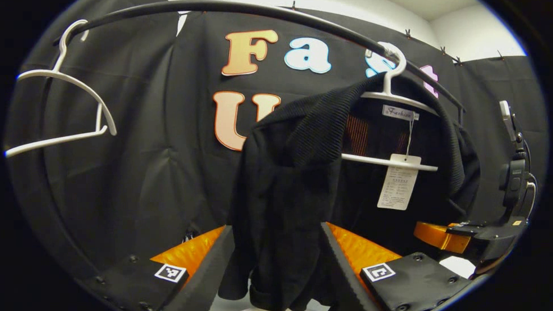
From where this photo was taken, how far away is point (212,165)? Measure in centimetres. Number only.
97.6
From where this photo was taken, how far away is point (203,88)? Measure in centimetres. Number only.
90.1
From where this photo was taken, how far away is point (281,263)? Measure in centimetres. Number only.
24.7
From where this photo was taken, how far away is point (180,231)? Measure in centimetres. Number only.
95.6
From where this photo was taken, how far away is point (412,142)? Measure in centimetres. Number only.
19.7
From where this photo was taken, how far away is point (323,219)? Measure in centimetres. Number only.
22.3
